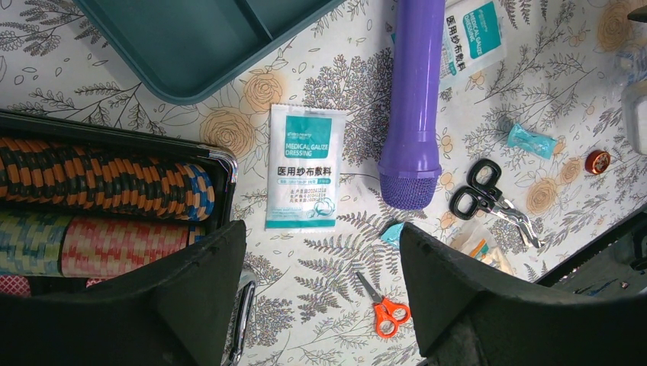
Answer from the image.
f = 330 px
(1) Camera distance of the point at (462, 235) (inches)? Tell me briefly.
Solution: The camera is separated from the point at (462, 235) by 13.3 in.
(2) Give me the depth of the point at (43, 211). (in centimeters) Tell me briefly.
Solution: The point at (43, 211) lies at roughly 19.8 cm from the camera.
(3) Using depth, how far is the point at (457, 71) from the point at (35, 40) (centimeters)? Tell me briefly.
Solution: The distance from the point at (457, 71) to the point at (35, 40) is 29.1 cm.
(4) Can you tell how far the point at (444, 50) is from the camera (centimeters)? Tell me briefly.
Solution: In this image, the depth of the point at (444, 50) is roughly 26.0 cm.
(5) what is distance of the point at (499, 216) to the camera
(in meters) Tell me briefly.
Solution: The distance between the lens and the point at (499, 216) is 0.340 m.
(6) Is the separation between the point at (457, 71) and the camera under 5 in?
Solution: no
